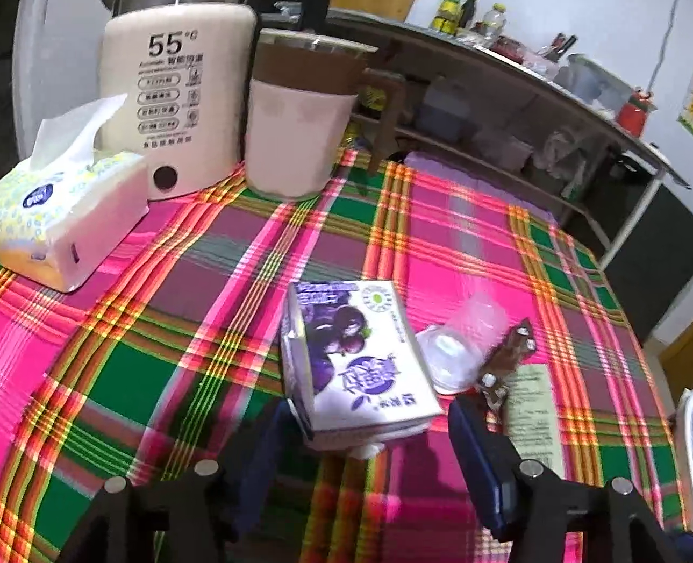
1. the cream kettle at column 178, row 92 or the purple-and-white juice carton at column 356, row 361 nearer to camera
purple-and-white juice carton
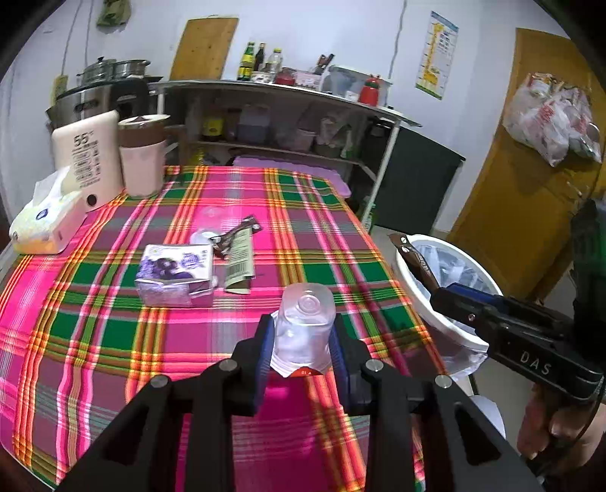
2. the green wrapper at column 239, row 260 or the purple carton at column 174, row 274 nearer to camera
purple carton
